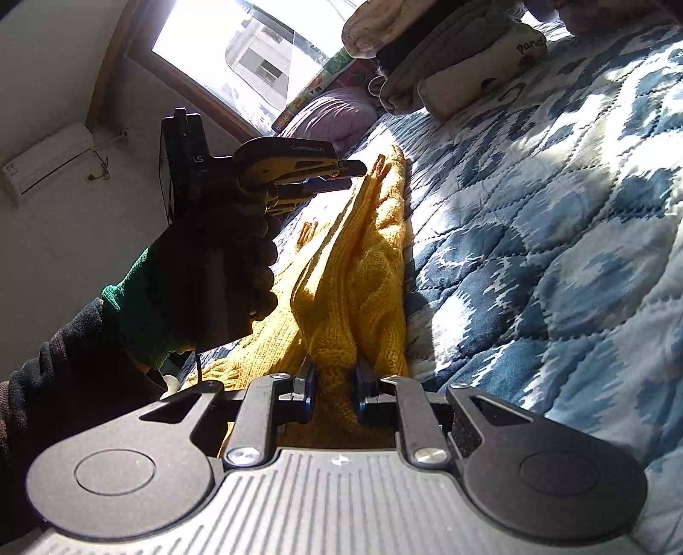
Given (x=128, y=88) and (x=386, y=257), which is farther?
(x=128, y=88)

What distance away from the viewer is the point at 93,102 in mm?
1646

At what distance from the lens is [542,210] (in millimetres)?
124

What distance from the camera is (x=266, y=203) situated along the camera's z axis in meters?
0.234

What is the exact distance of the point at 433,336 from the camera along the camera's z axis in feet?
0.473

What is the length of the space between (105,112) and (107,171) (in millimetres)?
648

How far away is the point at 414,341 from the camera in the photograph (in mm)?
153

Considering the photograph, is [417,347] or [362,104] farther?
[362,104]

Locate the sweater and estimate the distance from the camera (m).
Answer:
(376, 278), 0.178 m

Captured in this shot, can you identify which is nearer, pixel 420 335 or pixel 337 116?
pixel 420 335

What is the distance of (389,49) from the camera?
0.370 meters

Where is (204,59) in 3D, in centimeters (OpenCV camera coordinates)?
(-88.2, -151.8, 156.2)

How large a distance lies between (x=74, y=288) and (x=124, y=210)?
2.349 feet

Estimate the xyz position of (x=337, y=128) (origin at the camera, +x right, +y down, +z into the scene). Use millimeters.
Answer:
(-1, -666, 1205)

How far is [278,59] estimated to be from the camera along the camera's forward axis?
1.498 m

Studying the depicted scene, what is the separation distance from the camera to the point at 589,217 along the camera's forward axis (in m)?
0.096

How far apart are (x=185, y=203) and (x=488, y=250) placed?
192 mm

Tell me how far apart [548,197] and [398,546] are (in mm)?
153
